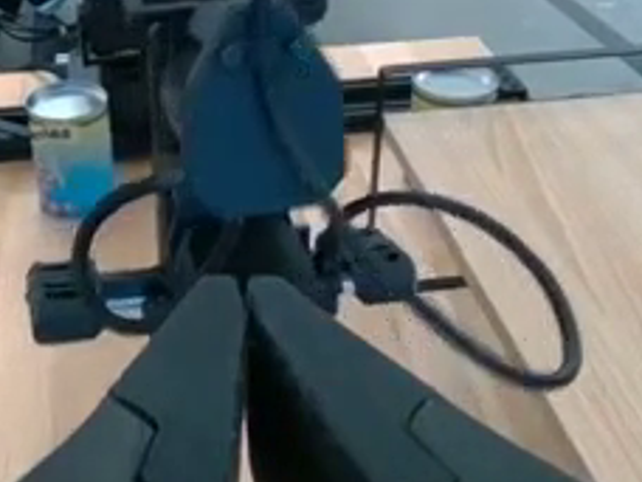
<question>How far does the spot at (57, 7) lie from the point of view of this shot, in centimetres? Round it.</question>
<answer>~215 centimetres</answer>
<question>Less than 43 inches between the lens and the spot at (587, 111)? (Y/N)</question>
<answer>Y</answer>
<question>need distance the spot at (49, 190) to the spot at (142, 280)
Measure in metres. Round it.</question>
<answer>~0.35 metres</answer>
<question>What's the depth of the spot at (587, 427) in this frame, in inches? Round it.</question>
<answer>~16 inches</answer>
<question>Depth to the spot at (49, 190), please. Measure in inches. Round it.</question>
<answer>~29 inches</answer>
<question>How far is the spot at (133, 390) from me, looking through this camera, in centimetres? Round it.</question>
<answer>~7 centimetres</answer>
